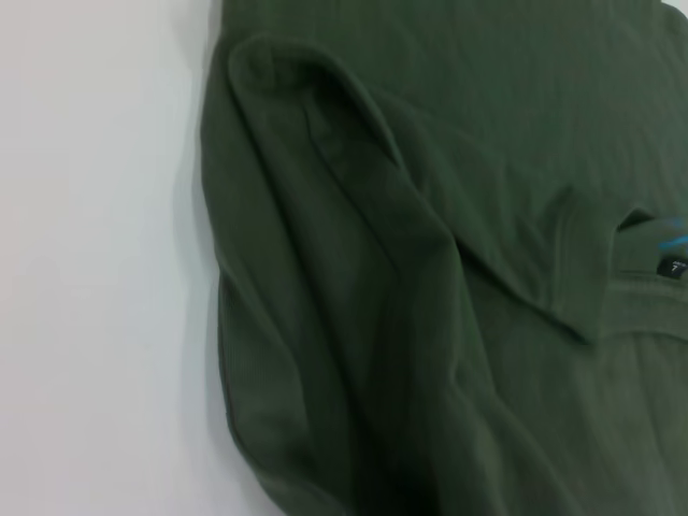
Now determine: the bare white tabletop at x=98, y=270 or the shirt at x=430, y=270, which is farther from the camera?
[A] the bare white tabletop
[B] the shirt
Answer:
B
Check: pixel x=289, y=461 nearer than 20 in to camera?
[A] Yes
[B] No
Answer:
A
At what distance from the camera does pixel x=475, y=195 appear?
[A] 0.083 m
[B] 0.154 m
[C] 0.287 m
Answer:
C
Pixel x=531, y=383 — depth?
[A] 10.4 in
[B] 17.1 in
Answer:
A
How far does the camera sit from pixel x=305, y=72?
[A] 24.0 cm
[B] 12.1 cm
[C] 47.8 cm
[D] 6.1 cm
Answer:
A
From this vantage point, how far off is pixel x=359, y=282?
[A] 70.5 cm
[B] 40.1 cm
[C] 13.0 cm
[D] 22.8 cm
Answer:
D
